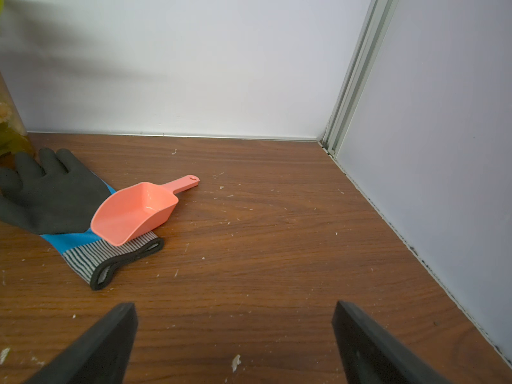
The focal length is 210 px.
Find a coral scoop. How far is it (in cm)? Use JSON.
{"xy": [135, 213], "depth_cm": 25.1}
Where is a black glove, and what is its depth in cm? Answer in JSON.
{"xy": [43, 196], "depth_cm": 26.6}
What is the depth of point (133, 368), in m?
0.158
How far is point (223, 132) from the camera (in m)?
0.477
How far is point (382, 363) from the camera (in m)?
0.061
